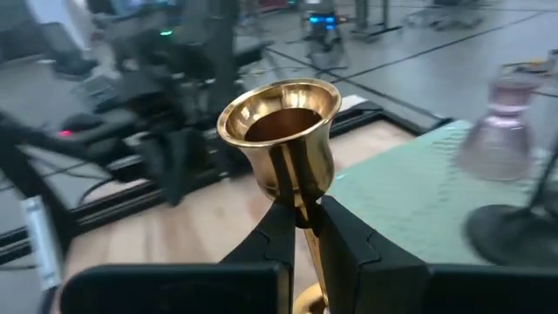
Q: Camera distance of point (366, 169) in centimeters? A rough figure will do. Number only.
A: 32
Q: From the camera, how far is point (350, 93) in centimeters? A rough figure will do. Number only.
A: 311
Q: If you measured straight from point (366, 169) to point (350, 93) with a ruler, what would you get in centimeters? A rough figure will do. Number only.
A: 295
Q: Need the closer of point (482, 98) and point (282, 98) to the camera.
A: point (282, 98)
